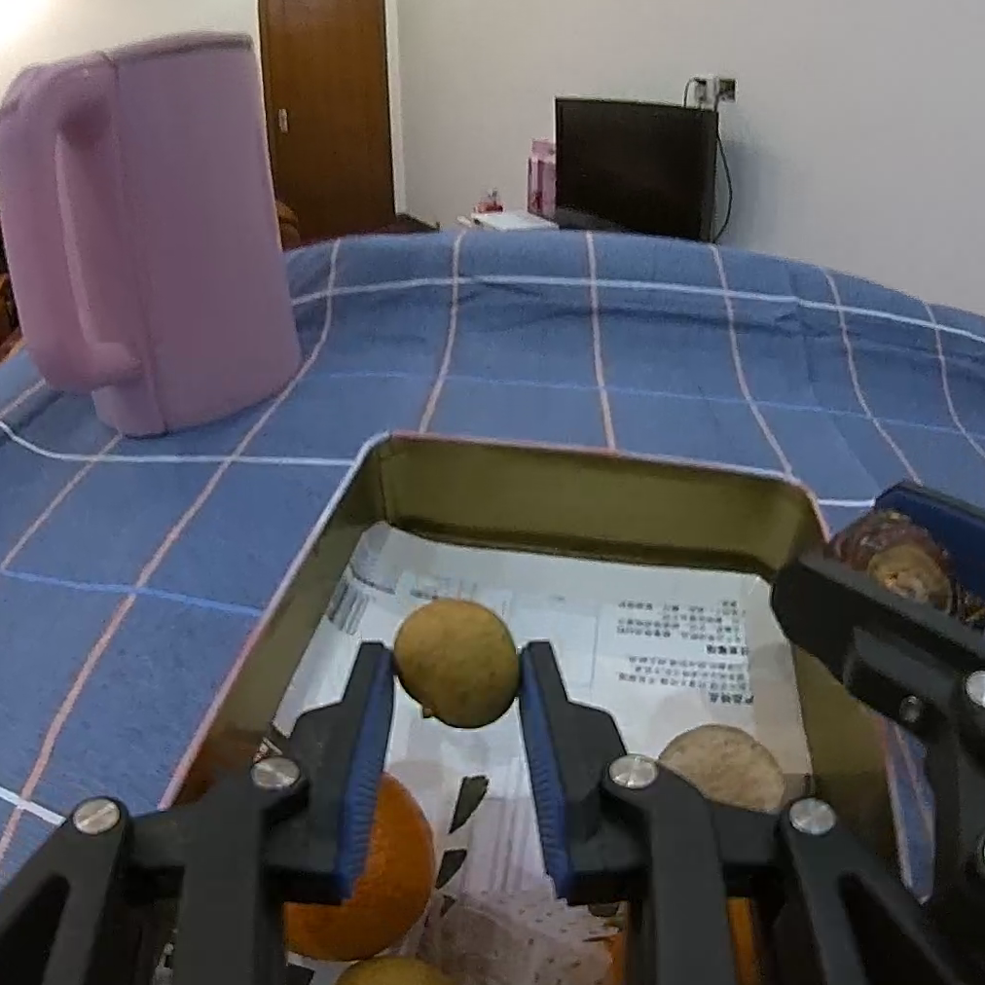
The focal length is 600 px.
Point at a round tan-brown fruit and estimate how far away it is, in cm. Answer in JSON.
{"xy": [457, 663], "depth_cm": 10.9}
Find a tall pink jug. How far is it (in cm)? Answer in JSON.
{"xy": [132, 171], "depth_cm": 21.9}
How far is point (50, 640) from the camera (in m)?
0.179
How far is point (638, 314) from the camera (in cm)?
34.8
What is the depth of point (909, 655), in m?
0.071
